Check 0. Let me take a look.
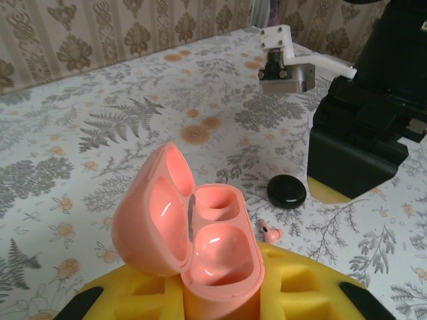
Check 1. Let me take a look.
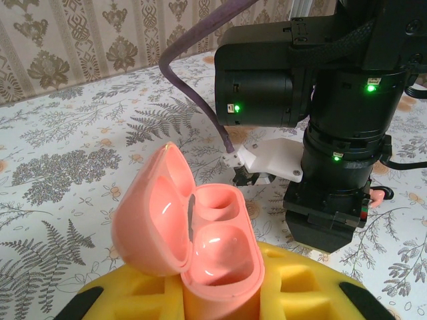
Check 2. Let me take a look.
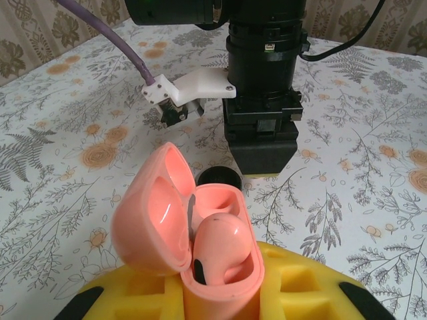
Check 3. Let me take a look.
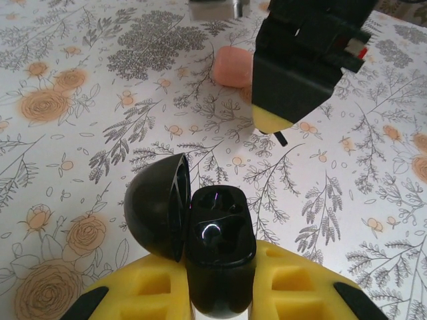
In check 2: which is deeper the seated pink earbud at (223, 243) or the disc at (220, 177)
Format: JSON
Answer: {"answer": "disc"}
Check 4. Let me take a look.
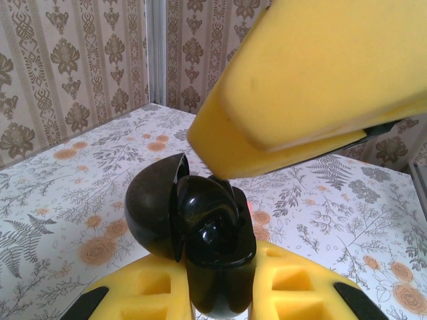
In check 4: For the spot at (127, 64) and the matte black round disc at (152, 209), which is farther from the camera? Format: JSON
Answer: {"answer": "spot at (127, 64)"}
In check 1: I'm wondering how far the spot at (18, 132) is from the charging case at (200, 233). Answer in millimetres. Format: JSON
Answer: {"answer_mm": 428}
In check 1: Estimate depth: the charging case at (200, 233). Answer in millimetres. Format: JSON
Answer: {"answer_mm": 79}
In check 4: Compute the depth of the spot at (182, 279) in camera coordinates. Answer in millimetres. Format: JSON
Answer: {"answer_mm": 64}
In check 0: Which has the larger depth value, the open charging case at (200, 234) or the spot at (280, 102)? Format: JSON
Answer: {"answer": "spot at (280, 102)"}
